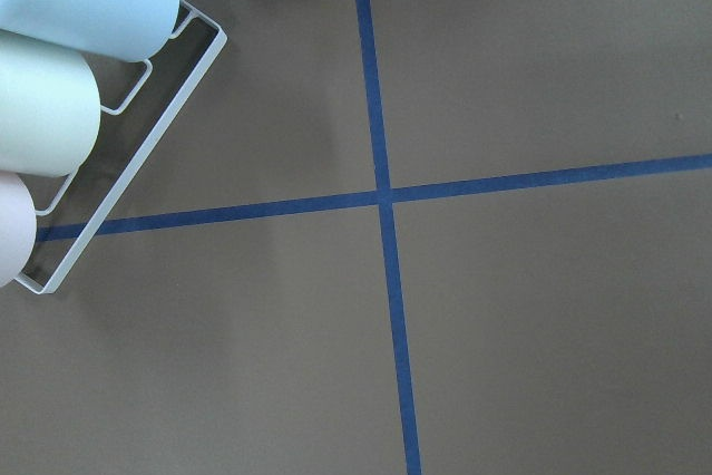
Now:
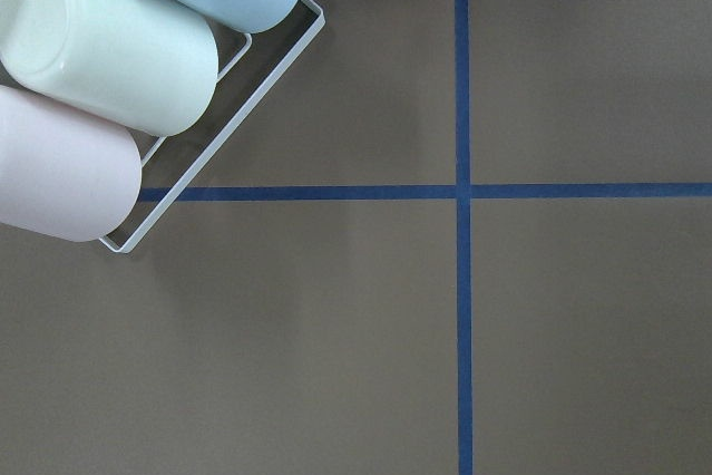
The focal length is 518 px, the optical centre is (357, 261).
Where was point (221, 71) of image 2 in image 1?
[123, 100]
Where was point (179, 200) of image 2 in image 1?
[99, 234]
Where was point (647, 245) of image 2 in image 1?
[575, 232]
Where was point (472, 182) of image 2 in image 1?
[393, 186]
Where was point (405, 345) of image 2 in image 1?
[341, 357]
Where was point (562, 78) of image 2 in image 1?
[472, 71]
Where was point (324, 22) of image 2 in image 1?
[226, 38]
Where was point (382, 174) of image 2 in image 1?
[301, 187]
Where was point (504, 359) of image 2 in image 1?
[442, 362]
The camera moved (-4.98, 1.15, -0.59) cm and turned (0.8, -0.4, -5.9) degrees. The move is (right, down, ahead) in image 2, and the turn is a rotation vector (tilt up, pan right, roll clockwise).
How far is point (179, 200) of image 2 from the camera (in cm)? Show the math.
Match in image 1: (99, 234)
Lens distortion: small
With the camera's turn undone = (99, 234) rotated by (-0.8, 0.4, 5.9) degrees = (107, 215)
Disparity in x = 107 - 179 = -72 px
Pixels from centre = 107 - 357 = -250 px
Depth = (focal length · move right - pixels from centre · move ahead) / disparity = (518 · (-4.98) - (-250) · (-0.59)) / (-72) = (-2579.64 - 147.5) / (-72) = -2727.14 / (-72) = 37.9 cm
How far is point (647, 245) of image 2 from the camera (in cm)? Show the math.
Match in image 1: (575, 232)
Lens distortion: small
With the camera's turn undone = (575, 232) rotated by (-0.8, 0.4, 5.9) degrees = (581, 262)
Disparity in x = 581 - 647 = -66 px
Pixels from centre = 581 - 357 = 224 px
Depth = (focal length · move right - pixels from centre · move ahead) / disparity = (518 · (-4.98) - 224 · (-0.59)) / (-66) = (-2579.64 - (-132.16)) / (-66) = -2447.48 / (-66) = 37.1 cm
